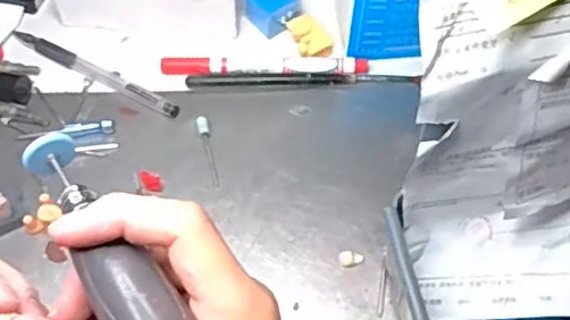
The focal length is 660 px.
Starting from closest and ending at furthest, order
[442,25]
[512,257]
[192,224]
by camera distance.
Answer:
[192,224] → [442,25] → [512,257]

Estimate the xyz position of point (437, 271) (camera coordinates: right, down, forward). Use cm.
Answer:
(8.0, 5.8, 34.7)

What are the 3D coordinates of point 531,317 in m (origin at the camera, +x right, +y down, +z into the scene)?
(0.122, 0.078, 0.328)

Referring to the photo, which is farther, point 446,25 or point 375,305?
point 375,305

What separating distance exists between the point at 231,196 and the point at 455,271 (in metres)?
0.135

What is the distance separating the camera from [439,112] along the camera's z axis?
0.272 metres

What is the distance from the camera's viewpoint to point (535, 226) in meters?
0.341

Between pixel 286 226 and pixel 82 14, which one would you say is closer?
pixel 286 226

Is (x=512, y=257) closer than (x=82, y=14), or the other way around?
(x=512, y=257)

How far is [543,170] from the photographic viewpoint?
30.8 cm

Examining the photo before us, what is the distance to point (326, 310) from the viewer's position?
0.358 meters

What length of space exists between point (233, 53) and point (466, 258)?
20.6 centimetres

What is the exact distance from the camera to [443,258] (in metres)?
0.347

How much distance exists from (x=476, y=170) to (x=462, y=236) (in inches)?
1.70

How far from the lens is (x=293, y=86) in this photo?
17.31 inches

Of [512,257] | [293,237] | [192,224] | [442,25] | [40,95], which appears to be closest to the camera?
[192,224]

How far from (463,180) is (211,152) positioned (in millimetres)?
159

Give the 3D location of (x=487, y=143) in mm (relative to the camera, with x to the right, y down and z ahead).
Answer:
(92, -8, 303)

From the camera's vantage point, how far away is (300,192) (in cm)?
39.4

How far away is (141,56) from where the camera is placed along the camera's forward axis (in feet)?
1.504

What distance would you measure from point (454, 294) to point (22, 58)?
322 millimetres

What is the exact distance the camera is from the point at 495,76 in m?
0.265

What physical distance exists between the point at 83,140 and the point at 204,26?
112 millimetres
